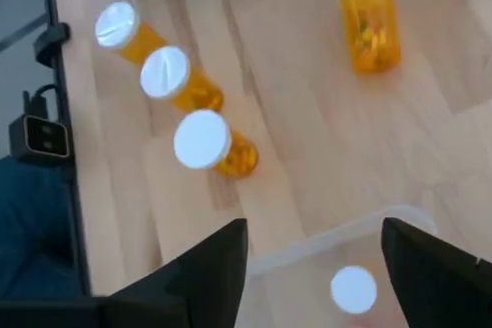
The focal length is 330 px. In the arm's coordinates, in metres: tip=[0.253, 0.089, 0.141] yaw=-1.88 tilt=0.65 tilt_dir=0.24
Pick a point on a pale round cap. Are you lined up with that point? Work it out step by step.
Pale round cap: pixel (353, 284)
Spot straight below the gripper: (369, 234)
Gap right in the picture ≈ -0.003 m
Gap up in the picture ≈ -0.029 m
Picture right, in the arm's axes = (cos(yaw), sin(yaw)) = (cos(-1.88), sin(-1.88)) = (-0.304, -0.953)
Picture up, in the arm's axes = (-sin(yaw), cos(yaw)) = (0.953, -0.304)
Move = gap right · picture right + gap up · picture up = -0.003 · (-0.304, -0.953) + (-0.029) · (0.953, -0.304) = (-0.027, 0.012) m
New position = tip + move = (0.253, 0.089) + (-0.027, 0.012) = (0.226, 0.101) m
Length of the move = √((-0.027)² + 0.012²) = 0.030 m
Lined up (within 0.02 m)? 0.030 ≥ 0.02, so no
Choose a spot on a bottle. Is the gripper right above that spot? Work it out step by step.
Bottle: pixel (368, 9)
Spot straight below the gripper: (369, 234)
Gap right in the picture ≈ 0.010 m
Gap up in the picture ≈ 0.169 m
Picture right, in the arm's axes = (cos(yaw), sin(yaw)) = (cos(-1.88), sin(-1.88)) = (-0.304, -0.953)
Picture up, in the arm's axes = (-sin(yaw), cos(yaw)) = (0.953, -0.304)
Move = gap right · picture right + gap up · picture up = 0.010 · (-0.304, -0.953) + 0.169 · (0.953, -0.304) = (0.158, -0.061) m
New position = tip + move = (0.253, 0.089) + (0.158, -0.061) = (0.411, 0.028) m
Length of the move = √(0.158² + (-0.061)²) = 0.169 m
Lined up (within 0.02 m)? 0.169 ≥ 0.02, so no
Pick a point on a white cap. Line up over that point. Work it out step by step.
White cap: pixel (203, 139)
Spot straight below the gripper: (369, 234)
Gap right in the picture ≈ -0.107 m
Gap up in the picture ≈ 0.068 m
Picture right, in the arm's axes = (cos(yaw), sin(yaw)) = (cos(-1.88), sin(-1.88)) = (-0.304, -0.953)
Picture up, in the arm's axes = (-sin(yaw), cos(yaw)) = (0.953, -0.304)
Move = gap right · picture right + gap up · picture up = -0.107 · (-0.304, -0.953) + 0.068 · (0.953, -0.304) = (0.097, 0.081) m
New position = tip + move = (0.253, 0.089) + (0.097, 0.081) = (0.350, 0.170) m
Length of the move = √(0.097² + 0.081²) = 0.126 m
Lined up before the move (within 0.02 m)? 0.126 ≥ 0.02, so no
